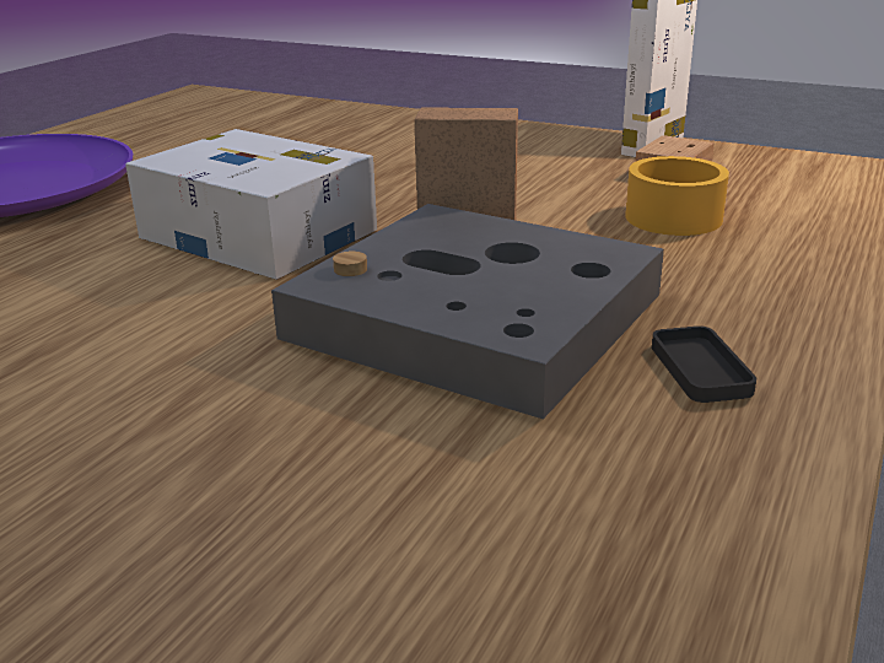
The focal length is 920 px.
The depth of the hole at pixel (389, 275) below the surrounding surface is 0.4 cm.
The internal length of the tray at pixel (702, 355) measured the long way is 7.9 cm.
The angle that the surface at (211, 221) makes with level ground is 90 degrees.
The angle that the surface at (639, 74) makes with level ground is 90 degrees.
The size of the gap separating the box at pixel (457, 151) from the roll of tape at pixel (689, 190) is 11.0 cm.
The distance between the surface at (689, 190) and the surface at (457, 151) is 21.4 cm.
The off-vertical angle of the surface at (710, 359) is 90 degrees.
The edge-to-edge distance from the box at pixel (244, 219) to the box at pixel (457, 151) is 4.3 cm.
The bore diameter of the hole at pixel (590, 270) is 2.9 cm.
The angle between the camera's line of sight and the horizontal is 27 degrees.
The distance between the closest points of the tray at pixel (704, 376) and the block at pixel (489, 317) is 2.5 cm.
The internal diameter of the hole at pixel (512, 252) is 4.3 cm.
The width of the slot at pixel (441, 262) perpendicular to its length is 3.5 cm.
